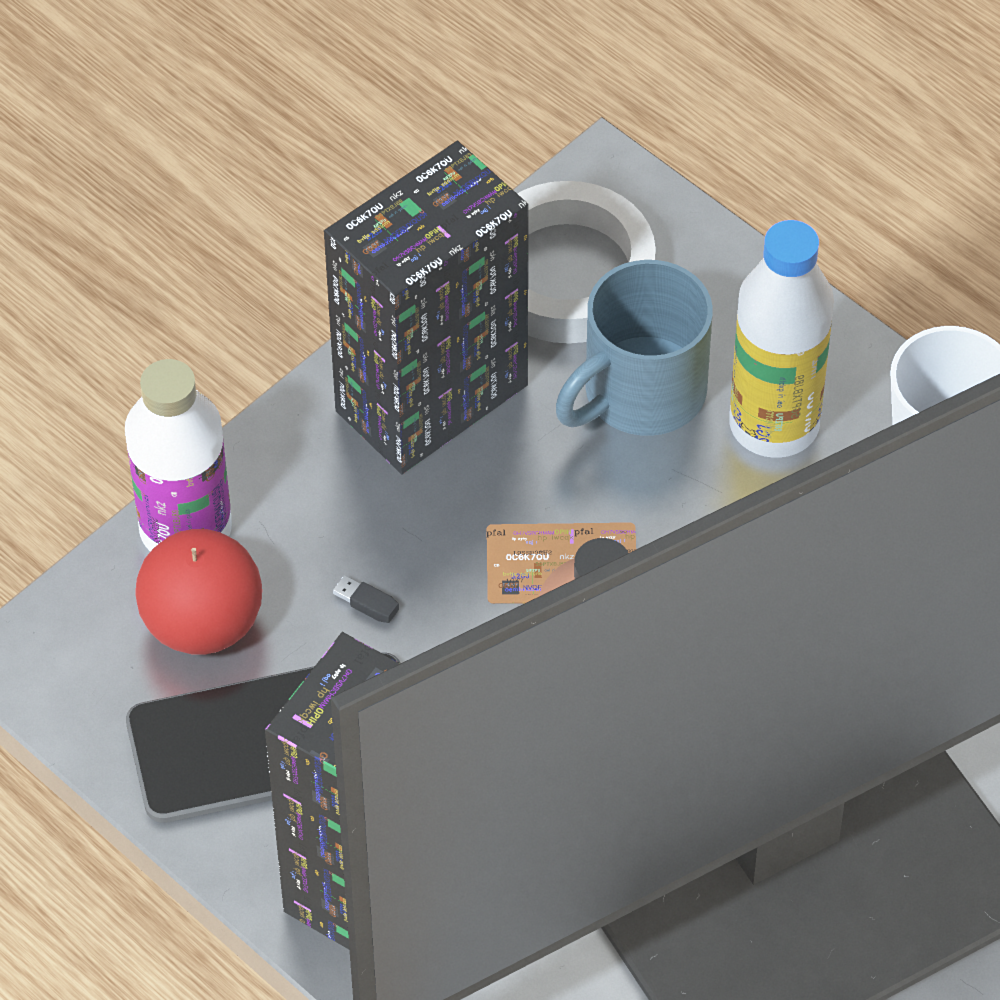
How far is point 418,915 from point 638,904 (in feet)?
0.553

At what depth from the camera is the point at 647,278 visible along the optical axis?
2.278 meters

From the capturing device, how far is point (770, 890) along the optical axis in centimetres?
210.9

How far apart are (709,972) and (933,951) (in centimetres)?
12.1

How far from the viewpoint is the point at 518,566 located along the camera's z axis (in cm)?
223.8

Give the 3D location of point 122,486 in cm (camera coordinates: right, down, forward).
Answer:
(-30.5, -1.1, 314.6)

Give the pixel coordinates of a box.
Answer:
[428,305]

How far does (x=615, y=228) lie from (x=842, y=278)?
92.8 cm

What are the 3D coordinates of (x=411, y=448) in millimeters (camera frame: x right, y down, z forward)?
(-51, -30, 2261)

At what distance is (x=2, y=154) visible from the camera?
3.340 m

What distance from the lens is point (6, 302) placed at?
10.665 ft

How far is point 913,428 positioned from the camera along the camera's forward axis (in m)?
1.793

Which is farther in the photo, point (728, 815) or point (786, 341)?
point (786, 341)

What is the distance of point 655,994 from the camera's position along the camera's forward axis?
2.074 meters

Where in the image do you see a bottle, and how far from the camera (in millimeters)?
[781, 345], 2190 millimeters

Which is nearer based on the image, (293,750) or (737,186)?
(293,750)

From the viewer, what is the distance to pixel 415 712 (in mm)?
1746

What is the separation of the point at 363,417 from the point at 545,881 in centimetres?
41.4

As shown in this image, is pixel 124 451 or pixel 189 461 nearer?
pixel 189 461
